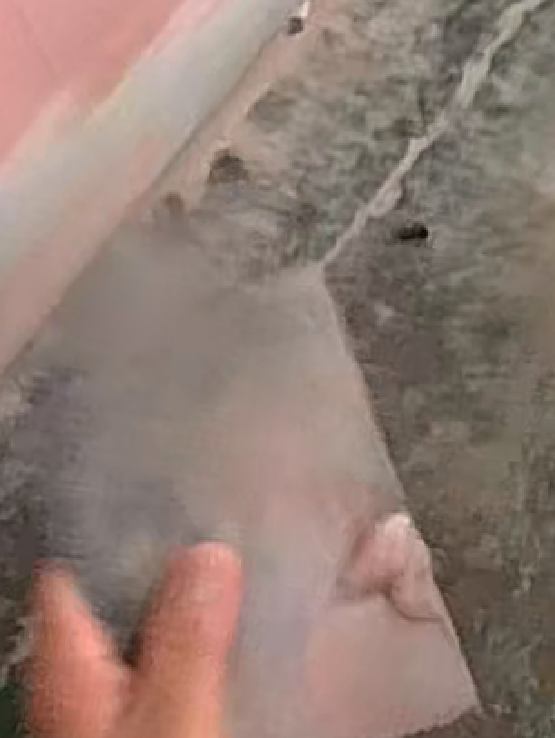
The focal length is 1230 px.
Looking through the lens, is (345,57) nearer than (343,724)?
No

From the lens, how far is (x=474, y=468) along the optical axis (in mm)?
867

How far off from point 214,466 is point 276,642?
5.6cm

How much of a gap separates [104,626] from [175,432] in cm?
5.9

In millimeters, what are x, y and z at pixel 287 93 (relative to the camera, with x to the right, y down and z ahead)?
(6, -197, 945)

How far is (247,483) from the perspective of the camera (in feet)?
1.159

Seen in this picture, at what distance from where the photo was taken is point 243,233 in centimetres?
92.1

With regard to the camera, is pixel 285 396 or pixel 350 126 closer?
pixel 285 396

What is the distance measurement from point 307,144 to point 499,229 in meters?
0.151

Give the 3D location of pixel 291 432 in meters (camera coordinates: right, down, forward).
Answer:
(0.004, 0.018, 0.354)

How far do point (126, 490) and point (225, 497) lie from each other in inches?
1.15

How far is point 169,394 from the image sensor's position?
34.4 cm

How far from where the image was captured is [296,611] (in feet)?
1.174

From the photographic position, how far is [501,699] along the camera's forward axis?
2.717 feet

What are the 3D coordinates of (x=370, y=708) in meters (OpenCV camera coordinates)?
(0.029, 0.103, 0.365)

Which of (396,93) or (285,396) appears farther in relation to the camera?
(396,93)

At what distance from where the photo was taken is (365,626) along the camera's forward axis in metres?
0.363

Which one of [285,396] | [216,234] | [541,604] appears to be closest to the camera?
[285,396]

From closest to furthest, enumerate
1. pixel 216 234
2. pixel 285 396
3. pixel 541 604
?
1. pixel 285 396
2. pixel 541 604
3. pixel 216 234

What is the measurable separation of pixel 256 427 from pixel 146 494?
37mm

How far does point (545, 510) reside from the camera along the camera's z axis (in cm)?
85.5

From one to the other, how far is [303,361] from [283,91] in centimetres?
62.6

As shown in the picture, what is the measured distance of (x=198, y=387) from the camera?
346 mm
